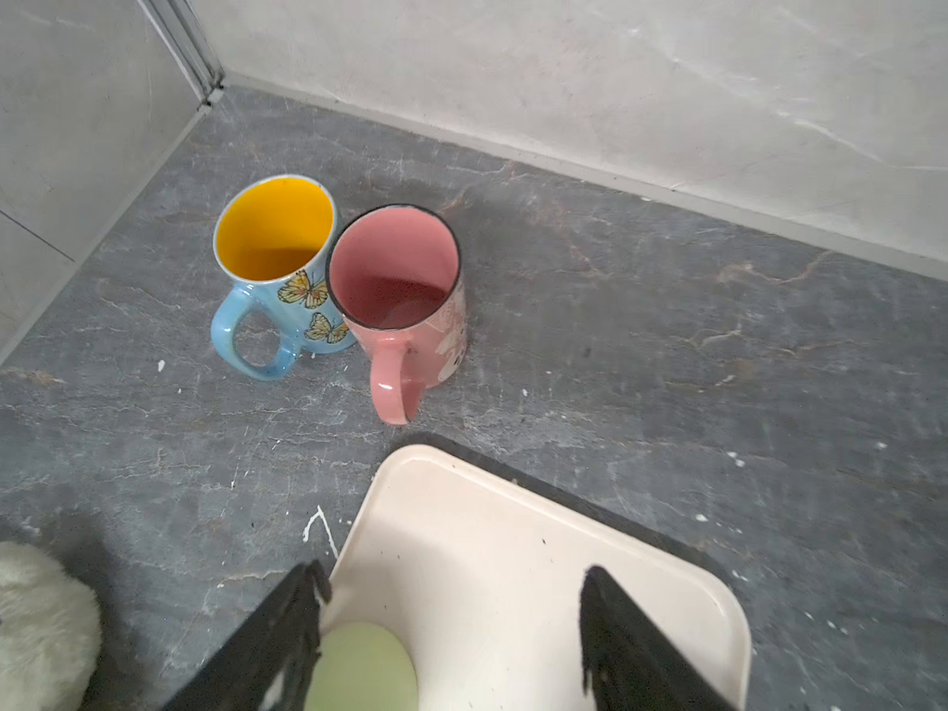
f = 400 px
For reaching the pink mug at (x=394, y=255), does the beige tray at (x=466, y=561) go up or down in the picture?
up

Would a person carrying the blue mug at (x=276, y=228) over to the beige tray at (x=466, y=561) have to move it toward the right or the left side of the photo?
right

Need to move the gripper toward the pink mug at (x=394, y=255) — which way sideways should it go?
left

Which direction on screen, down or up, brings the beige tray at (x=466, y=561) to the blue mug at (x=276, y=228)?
up

